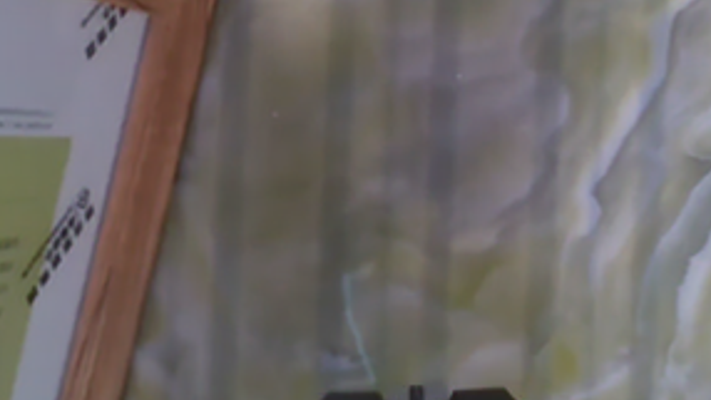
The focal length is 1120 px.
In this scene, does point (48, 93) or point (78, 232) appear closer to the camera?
point (48, 93)

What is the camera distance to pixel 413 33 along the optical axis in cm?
42.4

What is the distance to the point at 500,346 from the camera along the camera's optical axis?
43.3 cm

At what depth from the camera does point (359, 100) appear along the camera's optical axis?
1.402 feet

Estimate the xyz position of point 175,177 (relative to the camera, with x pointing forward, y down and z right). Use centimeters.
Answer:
(43.2, -0.9, -6.8)

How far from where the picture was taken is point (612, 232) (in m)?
0.427

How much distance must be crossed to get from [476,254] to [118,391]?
0.142 metres

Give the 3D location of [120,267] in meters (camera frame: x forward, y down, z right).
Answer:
(0.415, 0.024, -0.084)

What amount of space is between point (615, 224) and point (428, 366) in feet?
0.294

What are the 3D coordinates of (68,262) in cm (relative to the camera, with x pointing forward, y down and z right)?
(39.0, 2.0, -9.6)

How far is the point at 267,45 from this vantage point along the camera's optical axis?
0.427 meters

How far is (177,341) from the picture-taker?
43.9cm

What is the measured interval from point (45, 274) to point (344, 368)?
12.0 cm

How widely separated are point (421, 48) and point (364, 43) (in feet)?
0.072

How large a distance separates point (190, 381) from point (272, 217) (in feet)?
0.227

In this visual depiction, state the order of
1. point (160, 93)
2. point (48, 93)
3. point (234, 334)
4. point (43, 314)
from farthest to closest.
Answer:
point (234, 334), point (160, 93), point (43, 314), point (48, 93)

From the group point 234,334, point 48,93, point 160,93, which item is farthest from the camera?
point 234,334

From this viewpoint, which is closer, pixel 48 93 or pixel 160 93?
pixel 48 93

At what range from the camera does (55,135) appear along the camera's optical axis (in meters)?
0.358

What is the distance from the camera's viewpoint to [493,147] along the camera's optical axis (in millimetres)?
426

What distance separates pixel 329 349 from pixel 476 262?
2.55 inches

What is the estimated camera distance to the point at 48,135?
13.98 inches

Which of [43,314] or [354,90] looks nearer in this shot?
[43,314]
